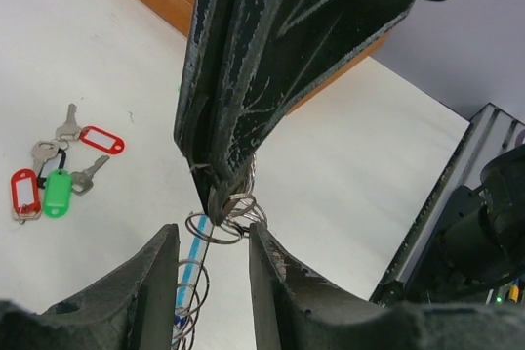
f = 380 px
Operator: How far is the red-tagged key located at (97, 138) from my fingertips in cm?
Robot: The gap is 28.3cm.
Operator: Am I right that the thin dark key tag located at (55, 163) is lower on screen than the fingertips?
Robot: No.
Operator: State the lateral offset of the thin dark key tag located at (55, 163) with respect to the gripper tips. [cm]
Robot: Close to 15.5cm left.
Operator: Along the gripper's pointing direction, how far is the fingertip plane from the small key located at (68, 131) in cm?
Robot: It's 21.0cm.
